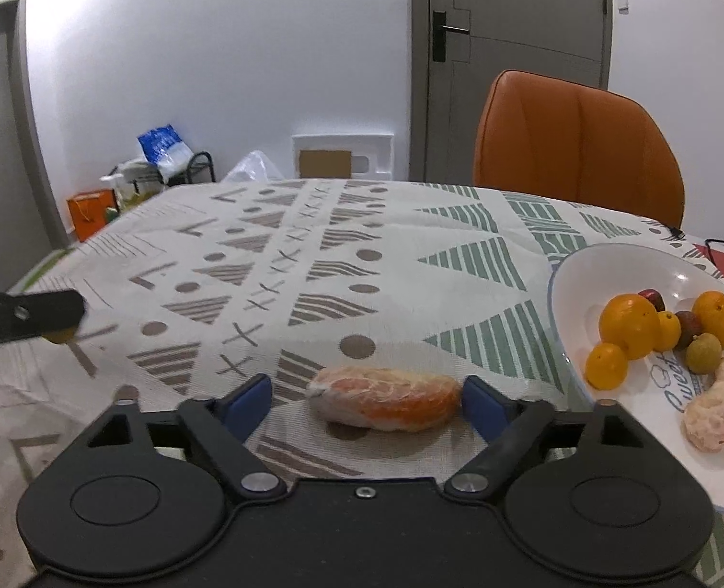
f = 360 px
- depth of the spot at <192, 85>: 1420 mm.
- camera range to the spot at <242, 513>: 48 mm.
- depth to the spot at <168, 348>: 181 mm.
